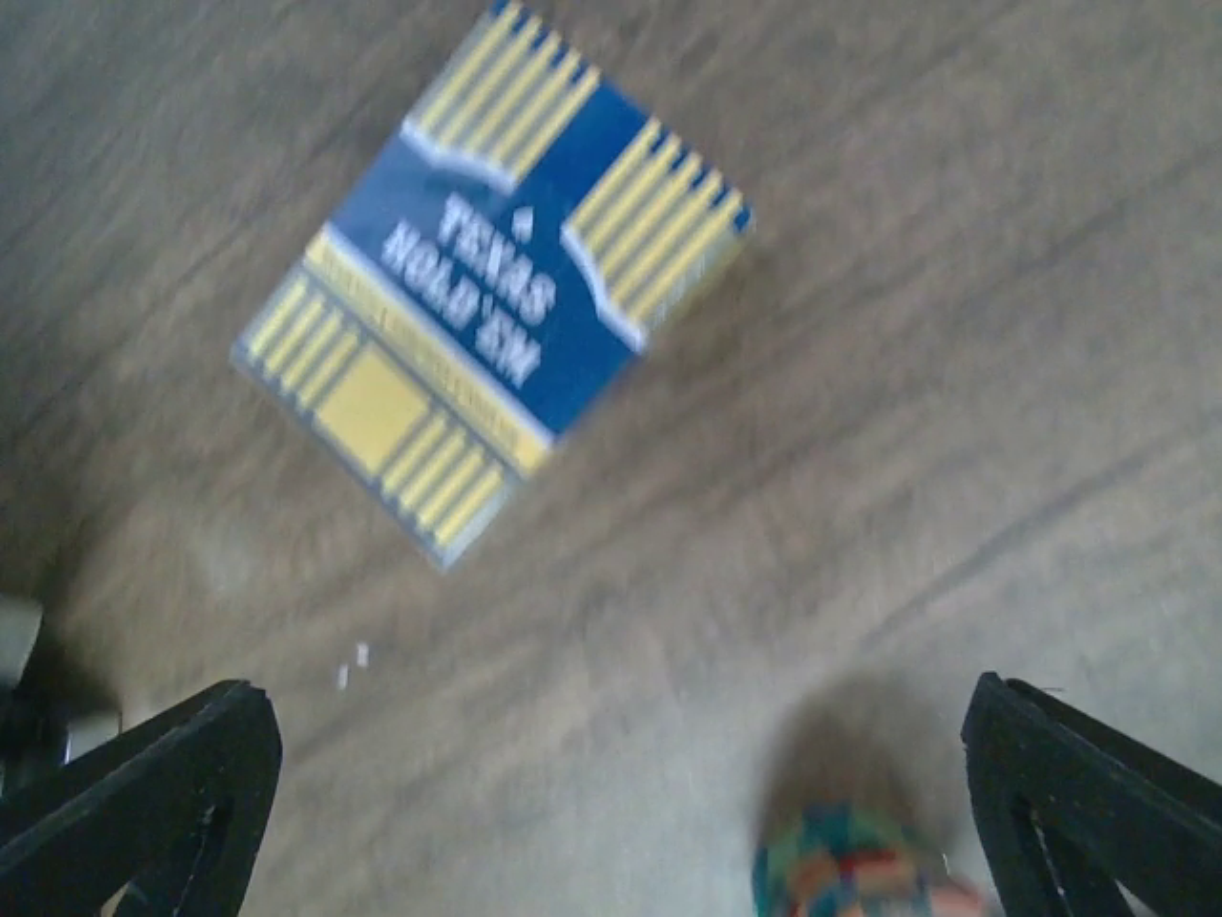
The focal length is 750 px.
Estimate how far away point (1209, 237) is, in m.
0.14
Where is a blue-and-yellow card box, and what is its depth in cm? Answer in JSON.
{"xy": [531, 224], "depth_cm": 14.1}
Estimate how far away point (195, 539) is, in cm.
18.4
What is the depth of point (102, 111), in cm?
18.2
